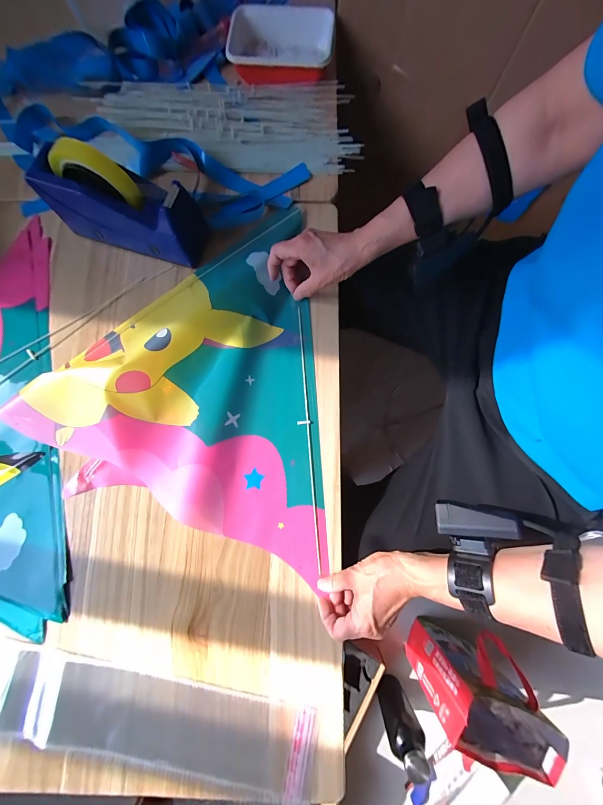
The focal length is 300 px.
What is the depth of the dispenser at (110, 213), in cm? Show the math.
Edges: (28, 168), (207, 242)
Physical size ≈ 26.4 cm
Size in the image = √((207 − 28)² + (242 − 168)²) = 194 px
Distance = focal length × physical size ÷ size in the image = 300 × 26.4 ÷ 194 = 40.8 cm
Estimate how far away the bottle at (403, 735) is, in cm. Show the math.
Edges: (388, 673), (418, 784)
Physical size ≈ 26.1 cm
Size in the image = √((418 − 388)² + (784 − 673)²) = 115 px
Distance = focal length × physical size ÷ size in the image = 300 × 26.1 ÷ 115 = 68.1 cm
